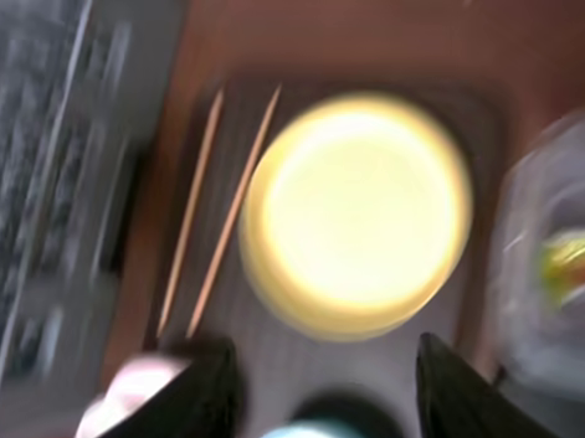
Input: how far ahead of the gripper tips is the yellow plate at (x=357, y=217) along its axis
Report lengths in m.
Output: 0.236
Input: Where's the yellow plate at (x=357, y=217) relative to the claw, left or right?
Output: right
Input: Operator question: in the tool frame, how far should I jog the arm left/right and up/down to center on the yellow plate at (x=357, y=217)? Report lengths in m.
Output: 0.030 to the right; 0.066 down
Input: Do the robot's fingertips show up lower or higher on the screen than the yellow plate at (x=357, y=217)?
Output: lower
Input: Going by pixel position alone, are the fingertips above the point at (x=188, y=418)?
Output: yes
